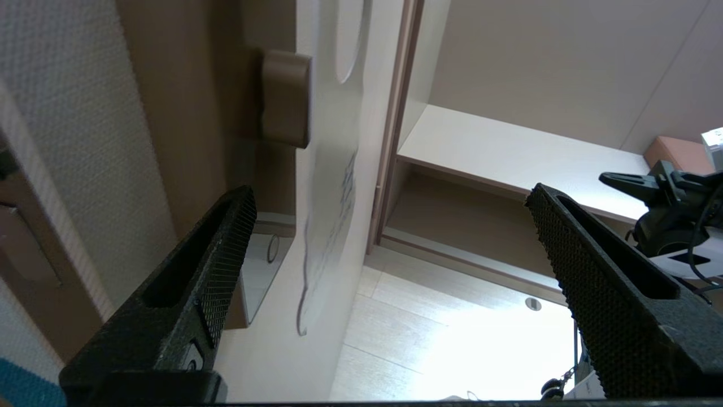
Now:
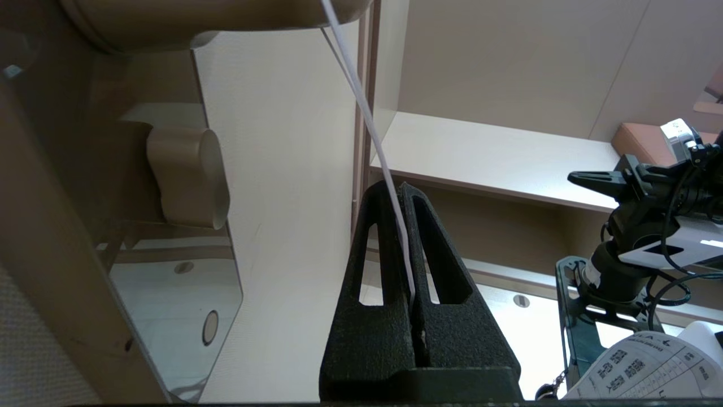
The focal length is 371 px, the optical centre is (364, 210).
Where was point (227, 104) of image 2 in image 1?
hidden
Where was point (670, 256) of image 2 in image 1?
[695, 266]
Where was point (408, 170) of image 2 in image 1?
[433, 163]
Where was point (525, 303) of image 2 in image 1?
[537, 306]
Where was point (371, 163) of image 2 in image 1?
[399, 151]
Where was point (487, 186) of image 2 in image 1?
[511, 185]
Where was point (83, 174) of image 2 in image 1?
[224, 75]
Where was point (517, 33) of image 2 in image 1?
[559, 35]
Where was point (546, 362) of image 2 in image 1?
[552, 365]
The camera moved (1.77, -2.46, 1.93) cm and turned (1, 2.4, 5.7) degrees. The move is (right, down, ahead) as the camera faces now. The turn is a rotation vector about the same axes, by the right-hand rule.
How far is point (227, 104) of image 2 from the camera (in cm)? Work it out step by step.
Same point in image 1: hidden, so can't triangulate
Depth ~ 27.0 cm
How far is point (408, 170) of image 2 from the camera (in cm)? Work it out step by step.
Same point in image 1: (433, 163)
Lens distortion: small
Corrected for the turn = (433, 163) rotated by (-1, -2.4, -5.7) degrees = (412, 164)
Parallax in y = 164 - 170 = -6 px, too small to triangulate
Depth ~ 116.6 cm
